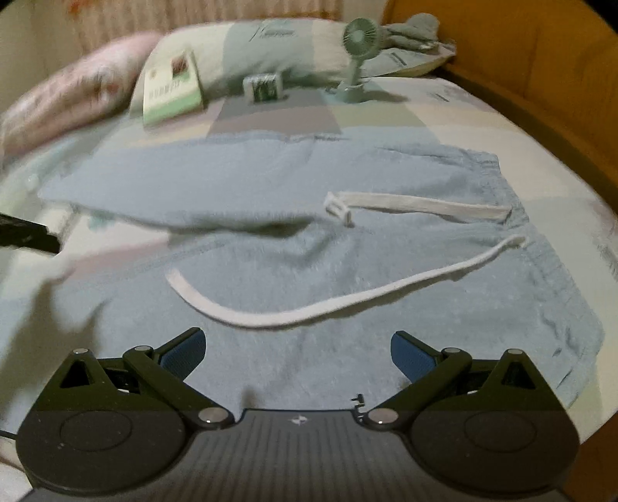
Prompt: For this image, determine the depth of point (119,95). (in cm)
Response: Depth: 70.2 centimetres.

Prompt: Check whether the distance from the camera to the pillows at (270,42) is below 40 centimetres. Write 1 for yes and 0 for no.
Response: 0

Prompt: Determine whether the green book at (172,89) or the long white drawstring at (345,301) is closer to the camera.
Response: The long white drawstring, it seems.

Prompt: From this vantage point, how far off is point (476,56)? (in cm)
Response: Point (476,56) sits about 58.1 centimetres away.

